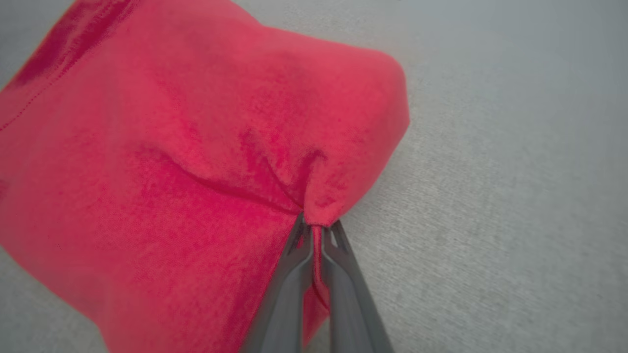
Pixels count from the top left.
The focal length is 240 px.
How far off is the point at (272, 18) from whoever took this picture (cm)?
Its depth is about 21.6 cm.
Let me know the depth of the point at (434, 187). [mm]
About 131 mm from the camera.
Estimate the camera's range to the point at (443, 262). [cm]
That's 11.3 cm.
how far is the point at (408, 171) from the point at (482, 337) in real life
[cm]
Close to 8.4 cm.
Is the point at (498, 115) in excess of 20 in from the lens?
No.
